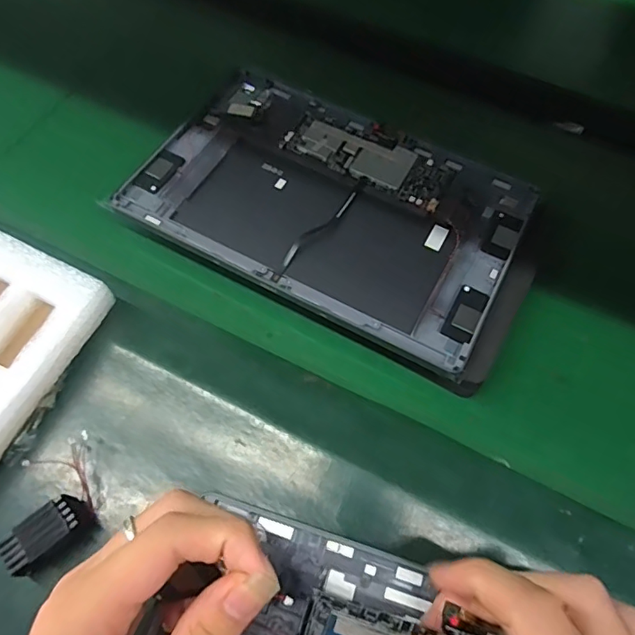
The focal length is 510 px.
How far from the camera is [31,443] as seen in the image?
287 mm

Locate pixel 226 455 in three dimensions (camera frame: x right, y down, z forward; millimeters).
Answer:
(-51, 78, 286)

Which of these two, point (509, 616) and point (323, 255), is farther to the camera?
point (323, 255)

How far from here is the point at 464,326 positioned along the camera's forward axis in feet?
1.010

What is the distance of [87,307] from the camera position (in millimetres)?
289

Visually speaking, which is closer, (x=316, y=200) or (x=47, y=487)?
(x=47, y=487)

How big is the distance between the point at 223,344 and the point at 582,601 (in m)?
0.221

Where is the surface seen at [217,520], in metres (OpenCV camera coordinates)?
(-0.037, 0.074, 0.185)

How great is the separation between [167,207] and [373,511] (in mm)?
231

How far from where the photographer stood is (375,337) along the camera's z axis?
0.304 metres

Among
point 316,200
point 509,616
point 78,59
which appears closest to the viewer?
point 509,616

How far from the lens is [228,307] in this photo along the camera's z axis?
334 millimetres

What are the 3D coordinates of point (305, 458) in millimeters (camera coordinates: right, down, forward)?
(-7, 79, 285)

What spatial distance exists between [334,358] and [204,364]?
8.0 centimetres

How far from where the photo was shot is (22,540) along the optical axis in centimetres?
24.5

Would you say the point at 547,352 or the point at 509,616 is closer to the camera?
the point at 509,616

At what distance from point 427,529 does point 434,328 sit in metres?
0.113

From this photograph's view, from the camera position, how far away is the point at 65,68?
0.753 m

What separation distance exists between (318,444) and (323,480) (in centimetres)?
2.0

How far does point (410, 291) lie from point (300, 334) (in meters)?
0.075

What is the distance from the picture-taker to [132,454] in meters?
0.287

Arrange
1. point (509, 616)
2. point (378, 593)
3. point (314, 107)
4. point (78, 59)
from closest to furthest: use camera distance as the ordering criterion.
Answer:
point (509, 616)
point (378, 593)
point (314, 107)
point (78, 59)

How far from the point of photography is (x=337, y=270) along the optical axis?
327 millimetres
